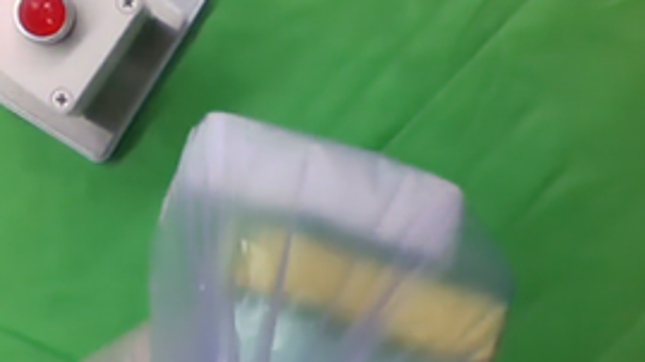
Query: How far off is the surface at 502,121 from whoever took this picture?
[a] 112 inches [b] 26 inches [c] 54 inches
Result: b
Query: How far does the surface at 15,221 lie from the point of view of this shot?
[a] 115 inches [b] 25 inches [c] 54 inches
Result: b
Query: How much distance separates the camera from the surface at 219,44?
[a] 55 inches [b] 25 inches
Result: b
Query: What is the depth value of the surface at 8,125?
[a] 6 inches [b] 12 inches [c] 25 inches
Result: c
Query: The surface at 523,200 is how far from the camera?
[a] 26 inches [b] 13 inches [c] 53 inches [d] 108 inches
Result: a
Query: What's the straight distance from the surface at 516,219 over to the surface at 15,221?
[a] 19 inches [b] 12 inches
Result: b
Query: distance camera the surface at 492,209
[a] 26 inches [b] 41 inches
Result: a
Query: what's the real distance the surface at 219,44 to the surface at 523,200
[a] 8 inches [b] 16 inches [c] 4 inches [d] 34 inches
Result: a
